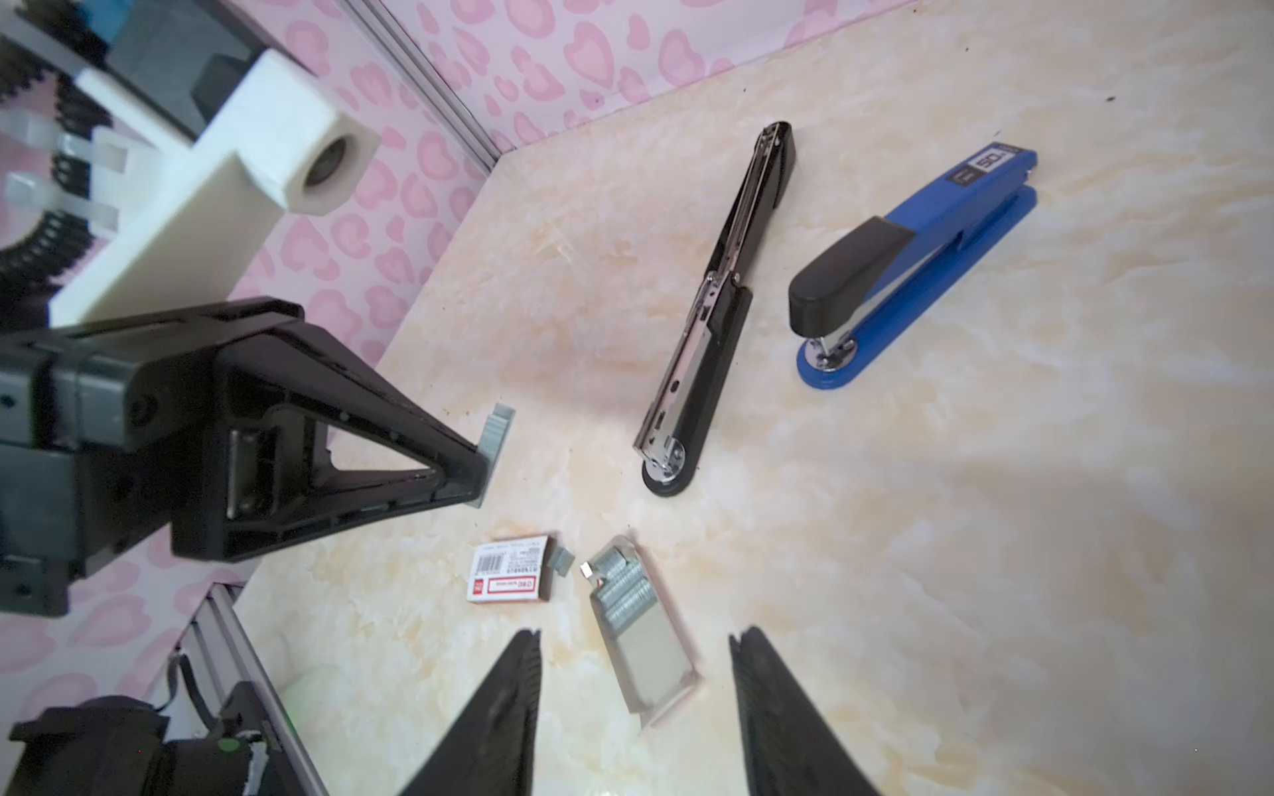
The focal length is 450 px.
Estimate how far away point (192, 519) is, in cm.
13.2
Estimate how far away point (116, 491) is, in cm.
11.6
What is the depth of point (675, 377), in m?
0.291
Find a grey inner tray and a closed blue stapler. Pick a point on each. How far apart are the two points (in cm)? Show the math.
Grey inner tray: at (651, 662), depth ≈ 24.7 cm
Closed blue stapler: at (910, 269), depth ≈ 23.2 cm
Offset in the image plane ≈ 24.1 cm
Depth offset = 24.7 - 23.2 = 1.5 cm
Distance = sqrt(offset in the image plane^2 + depth offset^2) = sqrt(24.1^2 + 1.5^2) = 24.1 cm
